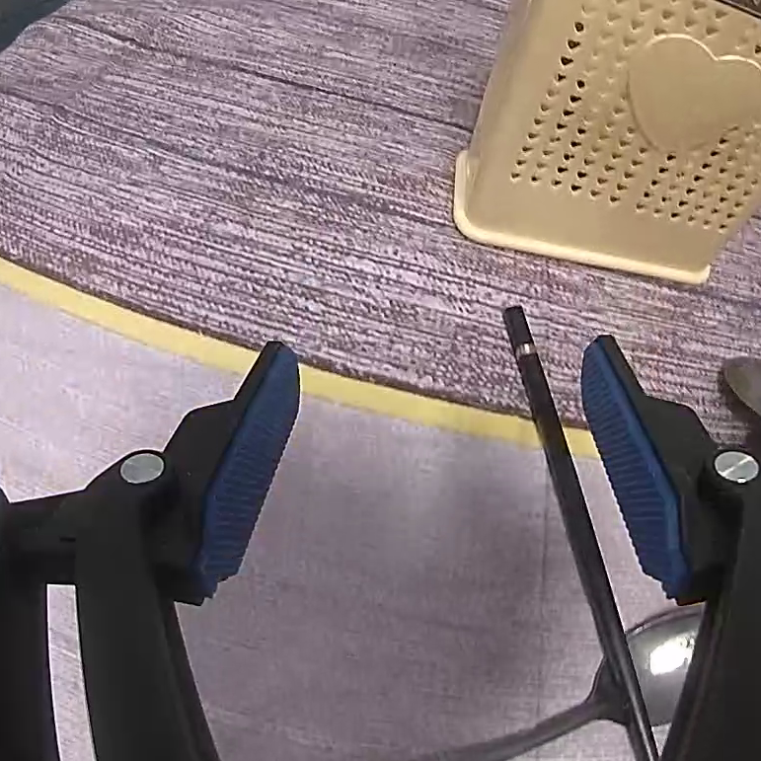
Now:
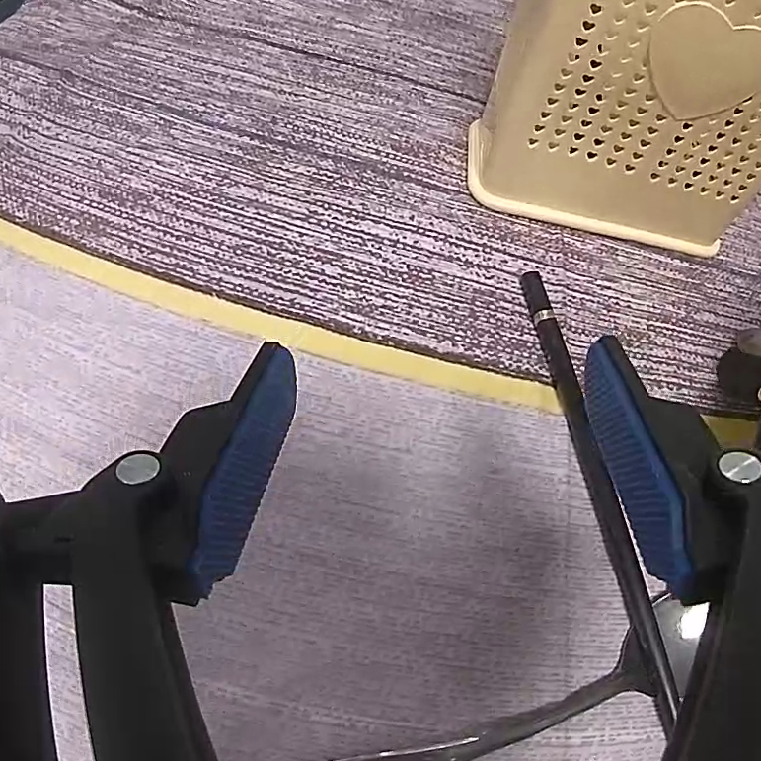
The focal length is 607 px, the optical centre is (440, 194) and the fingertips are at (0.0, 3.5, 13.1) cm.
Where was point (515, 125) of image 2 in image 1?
[498, 159]
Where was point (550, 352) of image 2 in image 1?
[531, 386]
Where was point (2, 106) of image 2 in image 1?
out of view
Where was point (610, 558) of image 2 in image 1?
[585, 590]
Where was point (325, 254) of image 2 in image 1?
[309, 290]
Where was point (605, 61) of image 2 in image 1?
[584, 96]
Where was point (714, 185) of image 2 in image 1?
[701, 214]
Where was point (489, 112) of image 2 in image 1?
[475, 143]
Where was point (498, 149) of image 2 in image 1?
[483, 182]
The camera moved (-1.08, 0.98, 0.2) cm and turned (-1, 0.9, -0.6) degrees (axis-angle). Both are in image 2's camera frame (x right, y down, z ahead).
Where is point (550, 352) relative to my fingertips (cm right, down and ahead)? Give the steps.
In image 1: (531, 386)
Lens distortion: small
Without the rotation = (531, 386) rotated by (1, -0.9, 0.6) degrees = (519, 375)
Parallax in x = 519 - 550 = -31 px
Pixels from centre = 519 - 440 = 79 px
Depth = (focal length * move right - pixels from centre * move ahead) / parallax = (607 * (-1.08) - 79 * 0.2) / (-31) = (-655.56 - 15.8) / (-31) = -671.36 / (-31) = 21.7 cm
Right of the camera ~ 4.1 cm
Down from the camera ~ 5.8 cm
From the fingertips = (right, down, depth) - fingertips = (4.1, 5.8, 21.7) - (0.0, 3.5, 13.1) = (4.1, 2.3, 8.6) cm
Is that point where the fingertips would close? no
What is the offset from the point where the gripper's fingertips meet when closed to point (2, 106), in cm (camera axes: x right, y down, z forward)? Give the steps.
In image 1: out of view, so can't triangulate
Estimated depth ~ 22.5 cm
Right of the camera ~ -20.3 cm
Down from the camera ~ -4.1 cm
From the fingertips = (right, down, depth) - fingertips = (-20.3, -4.1, 22.5) - (0.0, 3.5, 13.1) = (-20.3, -7.6, 9.4) cm
Is that point where the fingertips would close? no
